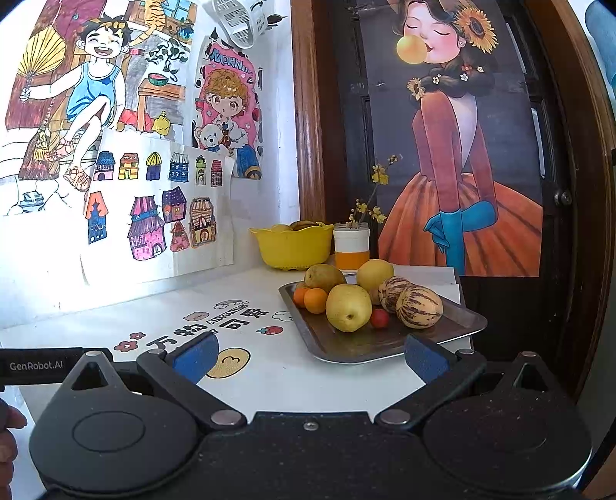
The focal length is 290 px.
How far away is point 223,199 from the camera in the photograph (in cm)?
60.9

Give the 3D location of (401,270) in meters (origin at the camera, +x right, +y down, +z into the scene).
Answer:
(0.201, 0.010, 0.621)

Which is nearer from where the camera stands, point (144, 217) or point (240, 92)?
point (144, 217)

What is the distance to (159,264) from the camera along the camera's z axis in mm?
456

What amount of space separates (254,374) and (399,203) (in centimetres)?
79.8

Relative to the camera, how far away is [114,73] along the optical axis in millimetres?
313

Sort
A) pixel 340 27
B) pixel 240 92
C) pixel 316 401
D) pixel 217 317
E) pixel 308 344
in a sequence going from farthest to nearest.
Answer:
pixel 340 27, pixel 240 92, pixel 217 317, pixel 308 344, pixel 316 401

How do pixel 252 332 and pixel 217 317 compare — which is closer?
pixel 252 332

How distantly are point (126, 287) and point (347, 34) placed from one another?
1087 mm

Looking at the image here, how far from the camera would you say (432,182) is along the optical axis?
0.836 m

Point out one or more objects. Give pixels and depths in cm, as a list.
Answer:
- flat metal tray (454, 321): 30.3 cm
- yellow plastic bowl (293, 246): 61.9 cm

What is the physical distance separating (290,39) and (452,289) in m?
0.857

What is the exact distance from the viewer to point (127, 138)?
0.369 meters

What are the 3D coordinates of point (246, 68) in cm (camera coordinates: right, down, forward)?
(-17.3, -53.0, 62.5)

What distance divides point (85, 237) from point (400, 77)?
3.263ft

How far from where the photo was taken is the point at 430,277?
1.768ft

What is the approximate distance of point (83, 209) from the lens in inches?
12.72

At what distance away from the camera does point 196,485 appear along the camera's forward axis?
0.035 metres
